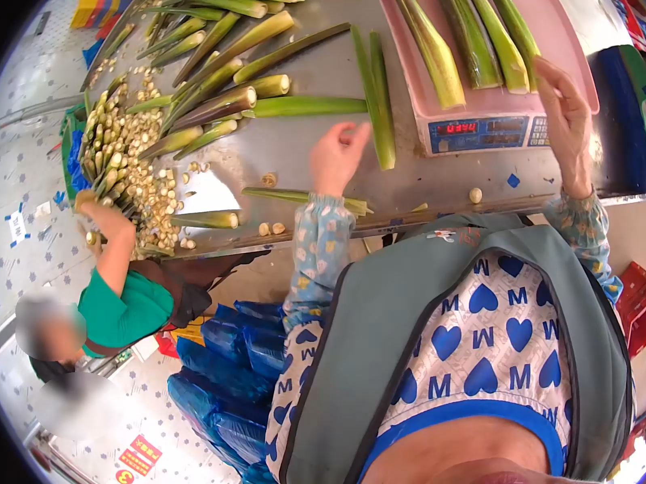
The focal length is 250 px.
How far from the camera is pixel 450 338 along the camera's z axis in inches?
6.27

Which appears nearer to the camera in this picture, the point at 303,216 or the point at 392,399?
the point at 392,399

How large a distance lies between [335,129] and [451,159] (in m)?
0.227

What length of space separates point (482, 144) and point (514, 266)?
0.274m

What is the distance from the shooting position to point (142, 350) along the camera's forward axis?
1.578m

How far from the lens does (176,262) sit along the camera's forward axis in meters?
0.698

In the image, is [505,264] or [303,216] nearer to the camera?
[505,264]

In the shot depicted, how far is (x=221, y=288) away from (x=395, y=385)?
195.4 centimetres

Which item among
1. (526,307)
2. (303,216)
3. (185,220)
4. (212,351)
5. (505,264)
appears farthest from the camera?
(212,351)

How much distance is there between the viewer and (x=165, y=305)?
2.118 feet

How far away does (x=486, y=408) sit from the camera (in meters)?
0.108

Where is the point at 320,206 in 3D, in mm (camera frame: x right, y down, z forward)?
(-4, -51, 352)

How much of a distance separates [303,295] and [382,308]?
0.636ft

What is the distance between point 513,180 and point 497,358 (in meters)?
0.394

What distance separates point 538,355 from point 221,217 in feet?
2.216

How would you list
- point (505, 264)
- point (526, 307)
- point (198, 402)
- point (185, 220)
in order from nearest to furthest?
1. point (526, 307)
2. point (505, 264)
3. point (185, 220)
4. point (198, 402)

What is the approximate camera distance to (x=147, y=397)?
178.9cm

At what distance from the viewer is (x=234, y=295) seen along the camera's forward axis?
6.040 feet

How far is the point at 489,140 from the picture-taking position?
32.5 cm

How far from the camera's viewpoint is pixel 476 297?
174mm

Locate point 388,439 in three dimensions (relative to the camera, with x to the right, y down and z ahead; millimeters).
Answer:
(42, 139, 128)

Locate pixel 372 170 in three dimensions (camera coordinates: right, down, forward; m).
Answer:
(0.097, -0.145, 0.477)

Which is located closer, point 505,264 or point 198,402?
point 505,264
